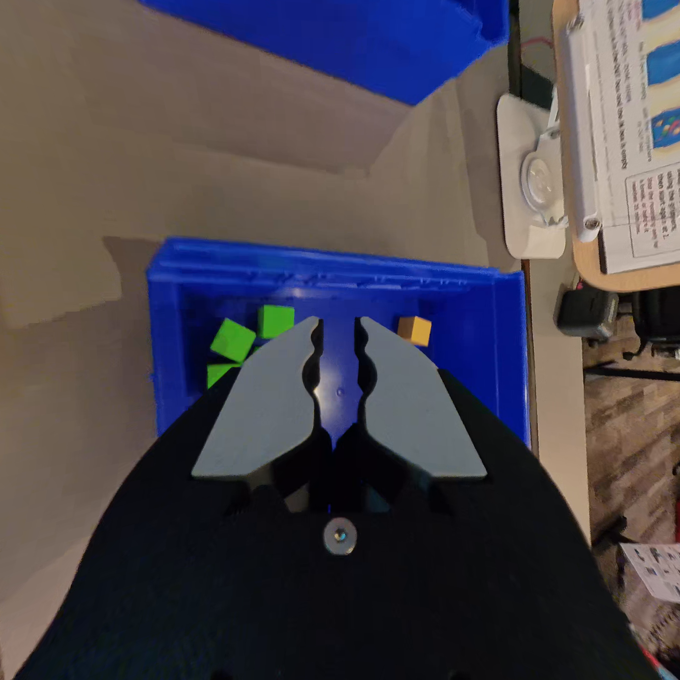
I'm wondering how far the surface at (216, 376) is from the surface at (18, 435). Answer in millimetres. 120 mm
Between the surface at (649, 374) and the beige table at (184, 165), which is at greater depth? the surface at (649, 374)
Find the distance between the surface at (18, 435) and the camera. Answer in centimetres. 17.9 cm
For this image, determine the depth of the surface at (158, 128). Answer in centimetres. 21.3 cm
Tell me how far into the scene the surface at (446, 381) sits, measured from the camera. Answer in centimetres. 9.1 cm
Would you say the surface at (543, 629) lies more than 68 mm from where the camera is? no
